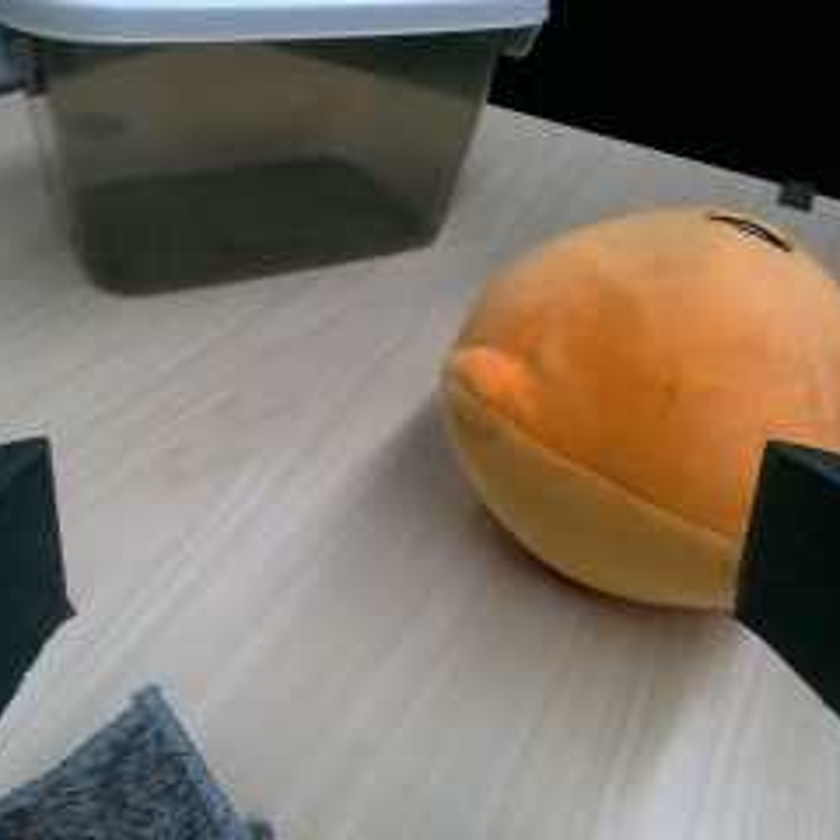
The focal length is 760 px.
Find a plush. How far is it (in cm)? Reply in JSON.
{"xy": [663, 344], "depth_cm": 19.4}
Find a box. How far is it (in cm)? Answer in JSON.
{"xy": [253, 127], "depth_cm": 32.5}
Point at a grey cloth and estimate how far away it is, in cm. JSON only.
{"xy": [134, 789], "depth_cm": 16.1}
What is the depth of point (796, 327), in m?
0.20
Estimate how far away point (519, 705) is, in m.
0.21
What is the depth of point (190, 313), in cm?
35.0
